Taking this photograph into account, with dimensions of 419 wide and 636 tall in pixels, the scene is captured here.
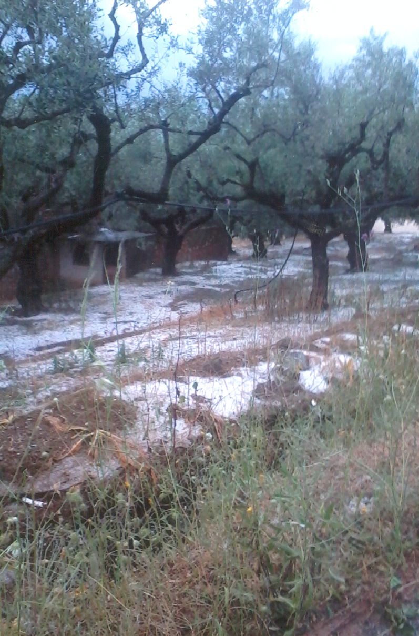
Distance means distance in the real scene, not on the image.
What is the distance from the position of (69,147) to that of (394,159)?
15.0 feet

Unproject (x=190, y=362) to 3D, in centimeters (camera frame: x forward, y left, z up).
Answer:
(498, 15, -34)

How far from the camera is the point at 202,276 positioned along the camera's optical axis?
313 inches

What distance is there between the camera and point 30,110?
6332mm

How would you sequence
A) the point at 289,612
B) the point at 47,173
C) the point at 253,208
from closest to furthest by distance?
the point at 289,612 < the point at 47,173 < the point at 253,208

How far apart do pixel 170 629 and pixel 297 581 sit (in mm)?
508

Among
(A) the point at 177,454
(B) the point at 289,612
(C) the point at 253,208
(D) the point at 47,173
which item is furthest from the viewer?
(C) the point at 253,208

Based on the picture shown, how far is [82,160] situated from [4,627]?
570cm

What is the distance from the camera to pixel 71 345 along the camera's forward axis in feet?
16.6

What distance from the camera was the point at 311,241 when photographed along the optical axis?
891 centimetres

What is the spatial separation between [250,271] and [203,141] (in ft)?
5.42

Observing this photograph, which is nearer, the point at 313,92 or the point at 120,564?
the point at 120,564

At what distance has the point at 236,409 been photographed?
161 inches

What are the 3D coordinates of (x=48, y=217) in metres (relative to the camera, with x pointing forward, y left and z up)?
(7.50, 1.88, 1.17)

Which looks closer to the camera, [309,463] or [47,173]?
[309,463]

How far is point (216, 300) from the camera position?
6.68 meters

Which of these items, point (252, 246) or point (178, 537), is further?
point (252, 246)

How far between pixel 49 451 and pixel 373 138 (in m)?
6.79

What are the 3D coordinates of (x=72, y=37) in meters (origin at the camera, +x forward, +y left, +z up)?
(6.11, 1.31, 2.68)

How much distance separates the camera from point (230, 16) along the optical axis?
7238 millimetres

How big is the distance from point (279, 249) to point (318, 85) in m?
2.16

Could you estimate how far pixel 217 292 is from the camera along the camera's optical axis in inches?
277

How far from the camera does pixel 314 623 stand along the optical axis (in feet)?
7.77
